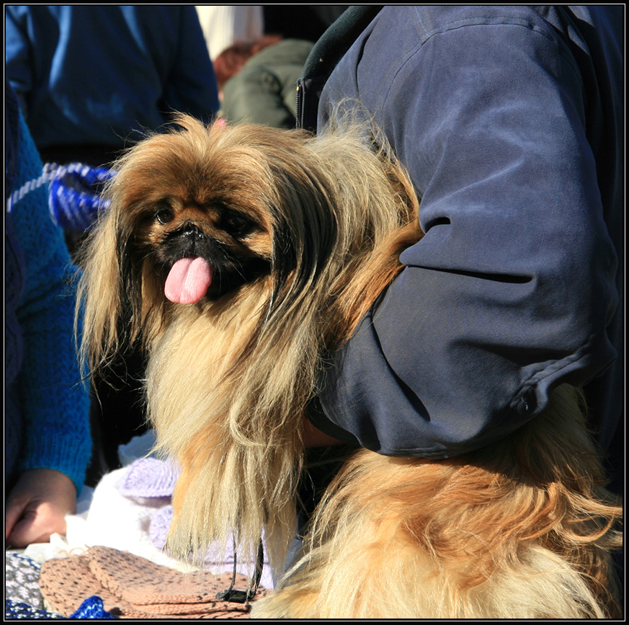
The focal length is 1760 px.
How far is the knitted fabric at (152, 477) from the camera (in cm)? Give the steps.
Edges: (121, 478), (178, 478)
Actual size ≈ 5.3 cm
Size in pixels = 178 − 121 = 57 px
Distance from the camera = focal length × actual size / size in pixels = 1760 × 5.3 / 57 = 163.6 cm
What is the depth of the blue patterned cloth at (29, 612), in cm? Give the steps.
Edges: (4, 618), (114, 616)
Actual size ≈ 9.1 cm
Size in pixels = √((114 − 4)² + (618 − 616)²) = 110 px
Distance from the camera = focal length × actual size / size in pixels = 1760 × 9.1 / 110 = 145.6 cm
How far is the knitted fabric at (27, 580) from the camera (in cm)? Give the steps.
Edges: (6, 551), (42, 609)
Actual size ≈ 5.9 cm
Size in pixels = √((42 − 6)² + (609 − 551)²) = 68 px
Distance from the camera = focal length × actual size / size in pixels = 1760 × 5.9 / 68 = 152.7 cm
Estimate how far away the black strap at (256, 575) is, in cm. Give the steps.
Edges: (261, 538), (236, 603)
Actual size ≈ 5.7 cm
Size in pixels = √((261 − 236)² + (603 − 538)²) = 70 px
Distance from the camera = focal length × actual size / size in pixels = 1760 × 5.7 / 70 = 143.3 cm
